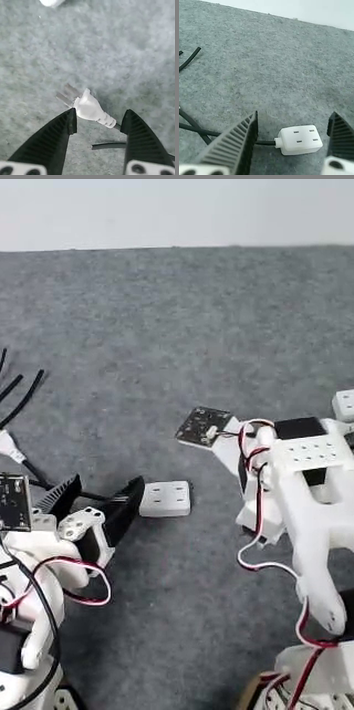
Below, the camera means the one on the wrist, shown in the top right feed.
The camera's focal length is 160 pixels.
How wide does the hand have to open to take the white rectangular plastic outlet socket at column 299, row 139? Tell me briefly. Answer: I'd put it at 3.2 centimetres.
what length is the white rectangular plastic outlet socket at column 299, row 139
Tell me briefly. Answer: around 5.4 centimetres
